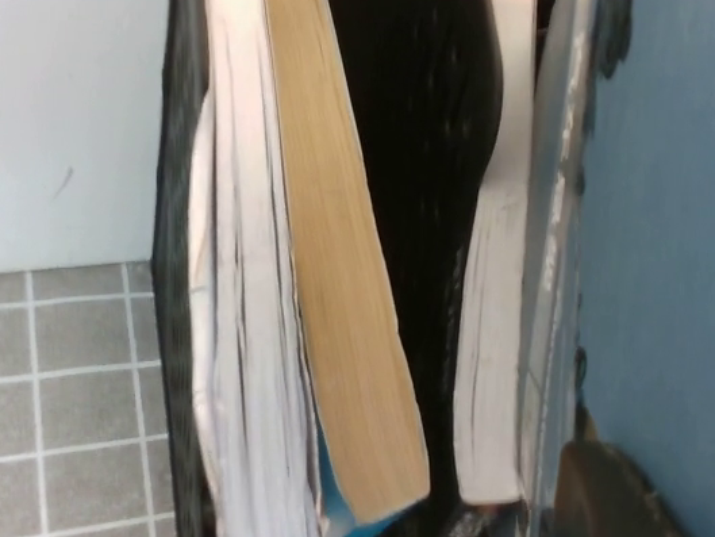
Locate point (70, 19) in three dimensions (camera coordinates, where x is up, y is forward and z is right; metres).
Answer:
(0.092, 0.304, -0.105)

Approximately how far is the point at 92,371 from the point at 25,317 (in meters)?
0.050

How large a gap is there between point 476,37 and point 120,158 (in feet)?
0.697

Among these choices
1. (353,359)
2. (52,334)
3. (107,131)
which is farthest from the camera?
(52,334)

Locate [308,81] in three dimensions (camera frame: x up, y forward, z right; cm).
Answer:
(5.2, 22.8, -1.3)

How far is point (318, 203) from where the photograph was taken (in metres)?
0.214

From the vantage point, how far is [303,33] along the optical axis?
0.232m

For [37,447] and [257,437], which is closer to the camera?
[257,437]

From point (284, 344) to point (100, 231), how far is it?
305mm

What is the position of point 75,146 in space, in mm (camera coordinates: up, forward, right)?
(55, 372, -128)

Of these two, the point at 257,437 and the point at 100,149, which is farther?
the point at 100,149

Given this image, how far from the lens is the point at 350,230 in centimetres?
21.5

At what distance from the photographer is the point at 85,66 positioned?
32.8 centimetres

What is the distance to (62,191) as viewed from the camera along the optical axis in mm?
401

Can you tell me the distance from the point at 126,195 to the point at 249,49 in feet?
0.792

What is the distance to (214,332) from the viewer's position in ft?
0.536

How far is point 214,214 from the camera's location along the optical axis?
17.6 cm

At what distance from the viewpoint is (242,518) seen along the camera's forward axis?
0.150 meters

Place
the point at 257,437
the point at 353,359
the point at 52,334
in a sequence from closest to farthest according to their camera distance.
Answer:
the point at 257,437 → the point at 353,359 → the point at 52,334

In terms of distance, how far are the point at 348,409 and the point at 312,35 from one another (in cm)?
10.8

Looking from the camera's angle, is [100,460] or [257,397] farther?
[100,460]

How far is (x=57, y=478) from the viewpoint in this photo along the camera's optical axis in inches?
16.88

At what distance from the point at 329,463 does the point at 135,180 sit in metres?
0.256
